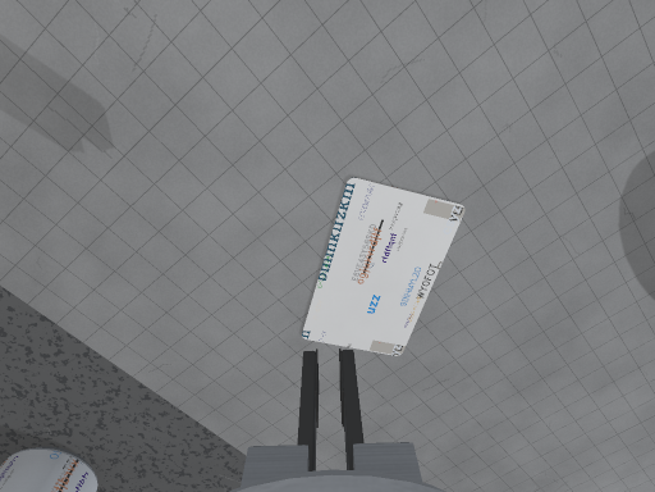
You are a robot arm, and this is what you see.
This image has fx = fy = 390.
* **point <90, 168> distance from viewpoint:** 0.156 m
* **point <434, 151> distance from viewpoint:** 0.159 m
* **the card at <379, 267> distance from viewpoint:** 0.180 m
